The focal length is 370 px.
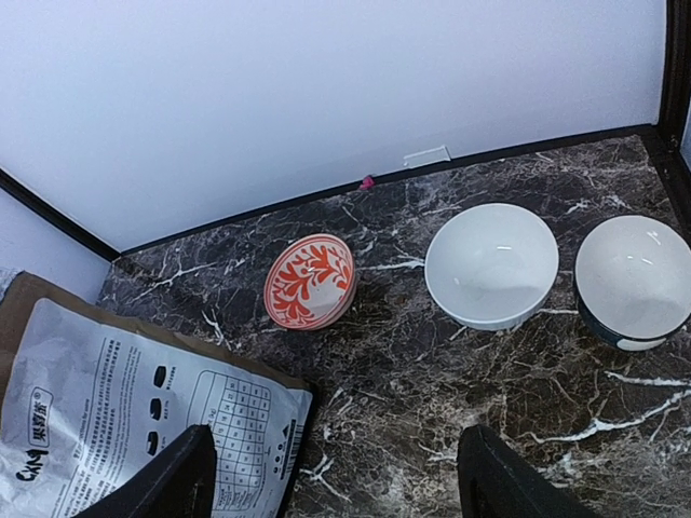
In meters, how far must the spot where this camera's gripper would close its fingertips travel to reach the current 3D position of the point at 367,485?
0.27

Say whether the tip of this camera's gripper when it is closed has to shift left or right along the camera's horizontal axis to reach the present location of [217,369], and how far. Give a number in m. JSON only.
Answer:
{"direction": "left", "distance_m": 0.093}

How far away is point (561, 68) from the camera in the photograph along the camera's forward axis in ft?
1.08

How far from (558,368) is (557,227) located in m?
0.15

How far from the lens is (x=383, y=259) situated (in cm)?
43.6

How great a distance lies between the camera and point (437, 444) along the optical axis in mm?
300

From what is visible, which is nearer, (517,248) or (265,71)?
(517,248)

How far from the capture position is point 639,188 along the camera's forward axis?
1.002ft

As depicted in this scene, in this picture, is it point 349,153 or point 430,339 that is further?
point 349,153

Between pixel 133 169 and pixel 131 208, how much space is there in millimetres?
138

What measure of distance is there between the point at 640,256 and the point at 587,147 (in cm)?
19.0

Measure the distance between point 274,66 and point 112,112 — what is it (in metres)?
0.28

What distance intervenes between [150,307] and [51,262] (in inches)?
14.91

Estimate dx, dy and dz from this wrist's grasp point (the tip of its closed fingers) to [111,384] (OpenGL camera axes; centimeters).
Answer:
(-16.2, -3.8, -13.0)

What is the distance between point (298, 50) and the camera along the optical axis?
374mm

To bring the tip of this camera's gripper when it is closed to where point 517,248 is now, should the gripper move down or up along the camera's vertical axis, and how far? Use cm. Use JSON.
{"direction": "up", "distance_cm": 6.2}

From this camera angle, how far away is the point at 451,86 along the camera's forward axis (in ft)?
1.27

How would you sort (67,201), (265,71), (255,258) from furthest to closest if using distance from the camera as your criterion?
(67,201)
(255,258)
(265,71)

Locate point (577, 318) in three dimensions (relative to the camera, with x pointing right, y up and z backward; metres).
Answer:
(0.223, -0.054, -0.289)

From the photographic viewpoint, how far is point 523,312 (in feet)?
0.85

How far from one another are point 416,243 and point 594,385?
9.80 inches

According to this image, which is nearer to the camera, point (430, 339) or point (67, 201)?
point (430, 339)

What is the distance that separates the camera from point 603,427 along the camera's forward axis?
0.23 metres

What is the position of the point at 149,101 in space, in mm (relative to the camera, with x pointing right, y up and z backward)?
(-268, 228, -455)

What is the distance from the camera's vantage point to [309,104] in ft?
1.45

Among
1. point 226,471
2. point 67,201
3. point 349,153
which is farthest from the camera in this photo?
point 67,201

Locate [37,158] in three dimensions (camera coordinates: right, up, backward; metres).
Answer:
(-0.621, 0.212, -0.578)
